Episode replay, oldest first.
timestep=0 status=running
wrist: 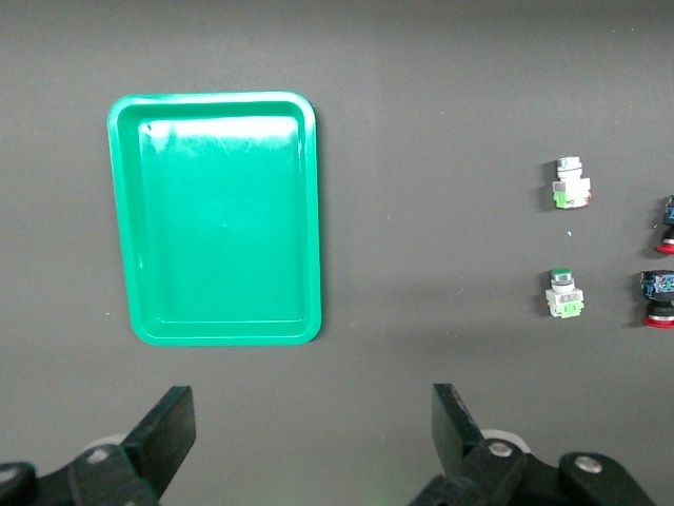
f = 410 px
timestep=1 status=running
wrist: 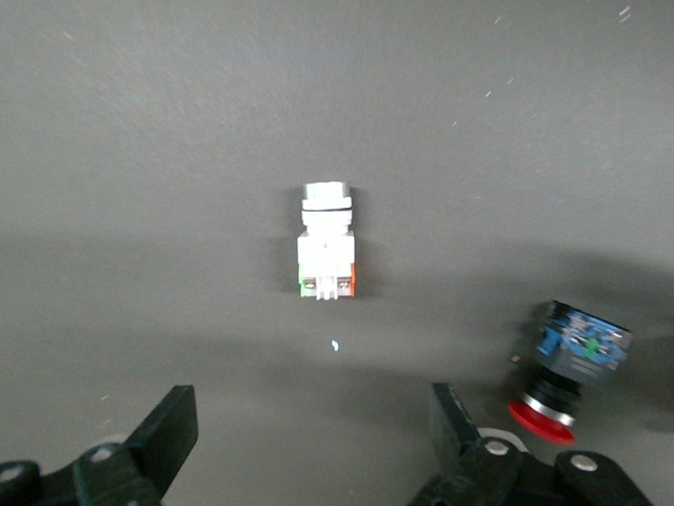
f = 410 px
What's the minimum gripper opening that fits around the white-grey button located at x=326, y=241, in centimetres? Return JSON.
{"answer_cm": 3.0}
